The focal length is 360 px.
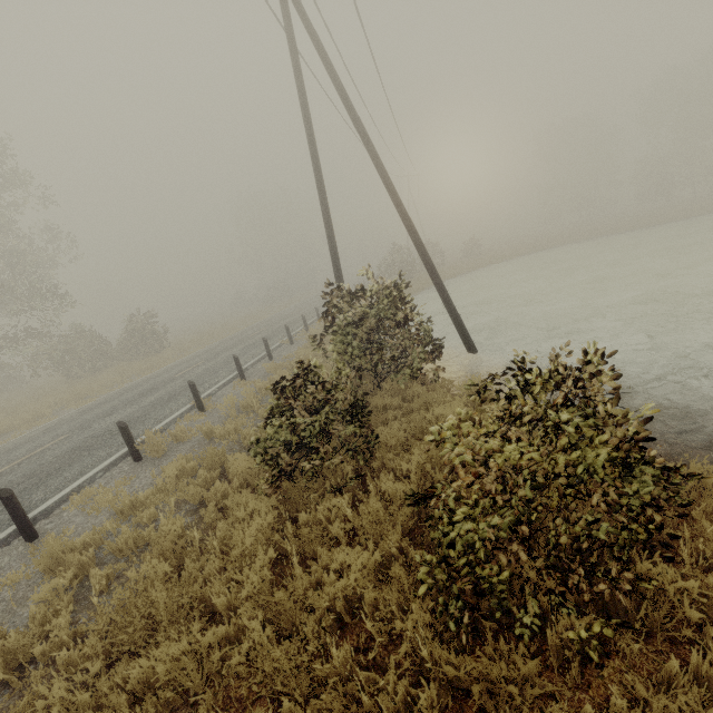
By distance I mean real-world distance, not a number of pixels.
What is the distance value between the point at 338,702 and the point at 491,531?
1.71 m

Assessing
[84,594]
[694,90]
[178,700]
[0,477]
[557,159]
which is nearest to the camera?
[178,700]

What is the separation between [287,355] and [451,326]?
705 cm

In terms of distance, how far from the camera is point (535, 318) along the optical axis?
523 inches

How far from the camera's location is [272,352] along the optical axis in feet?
56.3

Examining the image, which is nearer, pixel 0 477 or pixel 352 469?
pixel 352 469

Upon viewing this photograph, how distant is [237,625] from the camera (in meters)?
3.73

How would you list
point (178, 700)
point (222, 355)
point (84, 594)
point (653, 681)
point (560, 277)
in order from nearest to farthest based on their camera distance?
point (653, 681) < point (178, 700) < point (84, 594) < point (222, 355) < point (560, 277)

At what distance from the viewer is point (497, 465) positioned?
11.1 feet

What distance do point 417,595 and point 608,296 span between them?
1471 cm

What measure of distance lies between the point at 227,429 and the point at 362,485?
425cm

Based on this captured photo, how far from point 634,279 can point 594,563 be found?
16947mm

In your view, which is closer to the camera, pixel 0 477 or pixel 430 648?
pixel 430 648

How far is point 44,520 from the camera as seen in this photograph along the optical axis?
6.85 m

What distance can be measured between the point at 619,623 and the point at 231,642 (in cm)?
359

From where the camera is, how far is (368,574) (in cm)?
402

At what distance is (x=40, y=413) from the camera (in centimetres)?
1577

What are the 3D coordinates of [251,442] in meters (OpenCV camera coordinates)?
(-1.53, 1.25, 5.17)

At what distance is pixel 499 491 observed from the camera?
3.21m

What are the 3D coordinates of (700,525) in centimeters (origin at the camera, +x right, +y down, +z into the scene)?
(322, 158, 334)

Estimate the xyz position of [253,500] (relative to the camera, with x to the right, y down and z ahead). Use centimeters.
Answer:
(-146, 205, 506)

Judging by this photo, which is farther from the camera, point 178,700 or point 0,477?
point 0,477

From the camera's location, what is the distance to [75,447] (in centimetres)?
995
